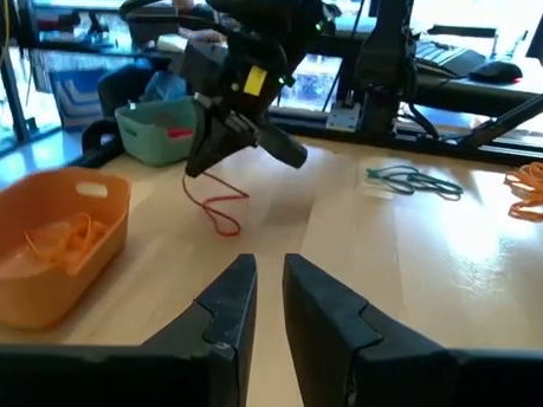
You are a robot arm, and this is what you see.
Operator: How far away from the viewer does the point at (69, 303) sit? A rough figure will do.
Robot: That's 26 centimetres.
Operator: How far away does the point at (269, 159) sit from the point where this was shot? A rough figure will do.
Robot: Maybe 57 centimetres.
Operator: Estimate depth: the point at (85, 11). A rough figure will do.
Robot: It's roughly 217 centimetres from the lens.
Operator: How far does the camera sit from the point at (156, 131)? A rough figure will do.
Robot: Somewhere near 48 centimetres.
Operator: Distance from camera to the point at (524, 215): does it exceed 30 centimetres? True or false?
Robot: true
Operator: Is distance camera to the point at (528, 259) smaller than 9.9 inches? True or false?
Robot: false
